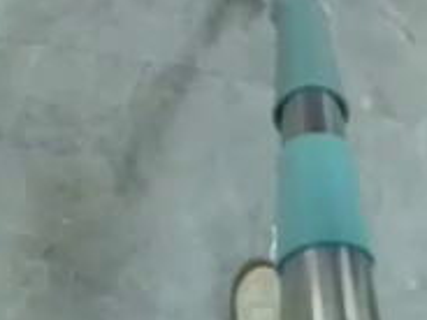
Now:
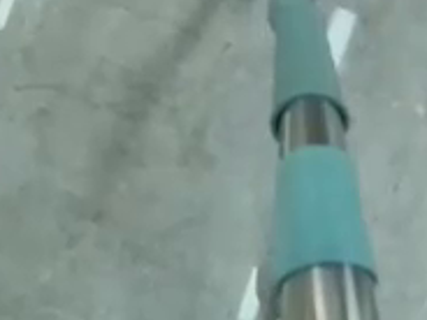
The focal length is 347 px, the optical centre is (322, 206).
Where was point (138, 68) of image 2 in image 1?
[62, 102]
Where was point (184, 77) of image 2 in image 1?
[108, 105]
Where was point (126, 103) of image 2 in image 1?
[56, 139]
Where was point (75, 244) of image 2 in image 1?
[31, 282]
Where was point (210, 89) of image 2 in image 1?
[135, 113]
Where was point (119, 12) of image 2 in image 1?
[38, 50]
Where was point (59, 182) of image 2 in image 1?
[7, 224]
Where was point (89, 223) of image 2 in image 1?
[41, 261]
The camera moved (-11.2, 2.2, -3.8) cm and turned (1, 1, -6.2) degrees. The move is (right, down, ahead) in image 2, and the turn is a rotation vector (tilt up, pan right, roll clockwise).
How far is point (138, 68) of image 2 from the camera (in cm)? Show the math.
In image 1: (62, 102)
Lens distortion: too large to triangulate
Depth ≈ 53.1 cm
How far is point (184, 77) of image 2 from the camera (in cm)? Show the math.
In image 1: (108, 105)
Lens distortion: too large to triangulate
Depth ≈ 56.0 cm
